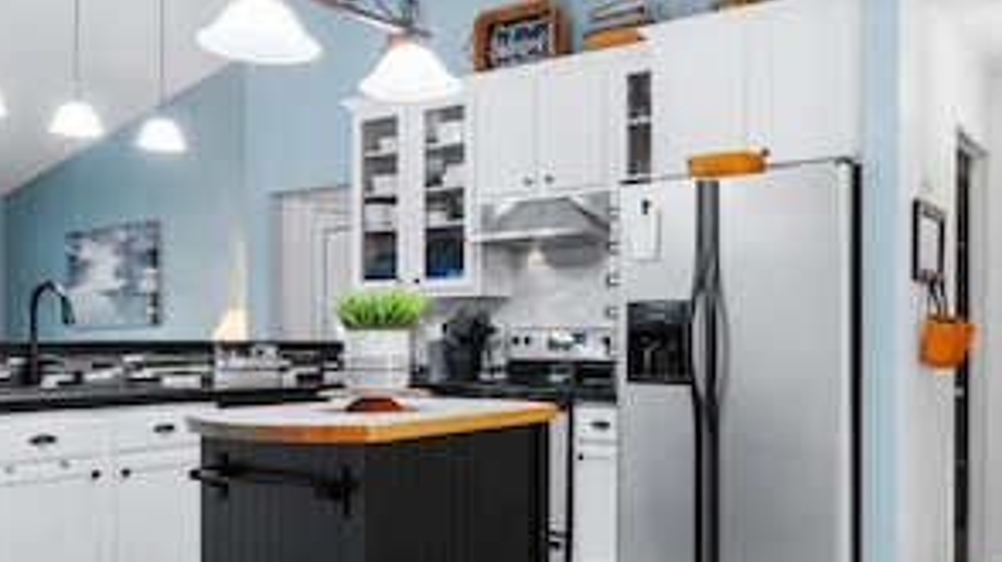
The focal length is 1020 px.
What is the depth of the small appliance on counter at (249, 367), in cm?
496.5
